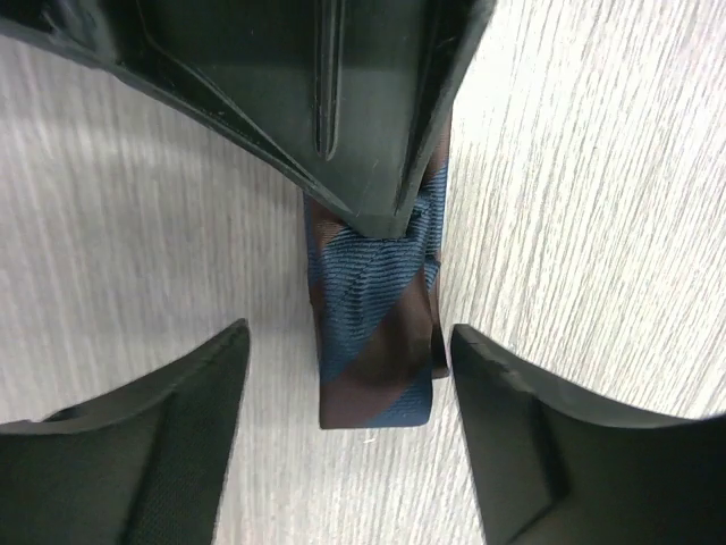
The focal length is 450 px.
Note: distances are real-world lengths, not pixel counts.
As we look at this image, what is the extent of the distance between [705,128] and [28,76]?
0.659ft

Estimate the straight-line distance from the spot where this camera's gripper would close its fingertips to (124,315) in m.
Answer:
0.078

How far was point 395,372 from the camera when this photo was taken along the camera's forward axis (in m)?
0.130

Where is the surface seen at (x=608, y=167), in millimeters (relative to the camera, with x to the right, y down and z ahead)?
(80, -35, 144)

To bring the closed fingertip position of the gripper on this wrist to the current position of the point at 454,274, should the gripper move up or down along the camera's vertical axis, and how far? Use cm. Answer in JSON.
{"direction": "up", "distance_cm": 1.9}

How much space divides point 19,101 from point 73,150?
1.7cm

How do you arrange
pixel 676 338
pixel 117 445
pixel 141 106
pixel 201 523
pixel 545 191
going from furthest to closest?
pixel 676 338 > pixel 545 191 > pixel 141 106 > pixel 201 523 > pixel 117 445

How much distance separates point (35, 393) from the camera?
6.26 inches

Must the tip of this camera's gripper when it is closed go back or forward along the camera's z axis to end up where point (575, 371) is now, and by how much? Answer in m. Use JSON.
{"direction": "forward", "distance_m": 0.030}

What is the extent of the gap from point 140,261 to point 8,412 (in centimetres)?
8.2

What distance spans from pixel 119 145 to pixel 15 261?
0.172 ft

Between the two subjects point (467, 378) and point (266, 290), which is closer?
point (467, 378)

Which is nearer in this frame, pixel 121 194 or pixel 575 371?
pixel 121 194

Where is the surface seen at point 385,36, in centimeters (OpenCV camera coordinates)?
(0.4, -4.2, 7.9)

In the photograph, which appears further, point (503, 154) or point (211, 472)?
point (503, 154)

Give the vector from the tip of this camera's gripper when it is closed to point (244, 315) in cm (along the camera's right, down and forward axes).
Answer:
(-3.8, -0.4, 0.5)

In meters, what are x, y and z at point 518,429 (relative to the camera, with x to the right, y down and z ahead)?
(0.032, 0.032, 0.091)

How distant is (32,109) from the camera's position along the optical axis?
0.121 m

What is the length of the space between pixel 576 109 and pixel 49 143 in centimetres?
15.6

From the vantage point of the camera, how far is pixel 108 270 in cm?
14.3

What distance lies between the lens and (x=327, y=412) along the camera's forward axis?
13.4 centimetres

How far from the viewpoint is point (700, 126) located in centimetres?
14.1

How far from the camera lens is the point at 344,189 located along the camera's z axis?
11.2cm

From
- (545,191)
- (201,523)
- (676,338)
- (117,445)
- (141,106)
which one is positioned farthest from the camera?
(676,338)

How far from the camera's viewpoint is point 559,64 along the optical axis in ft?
0.424

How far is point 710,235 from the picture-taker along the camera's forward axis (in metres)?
0.158

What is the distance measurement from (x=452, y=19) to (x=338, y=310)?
0.079 m
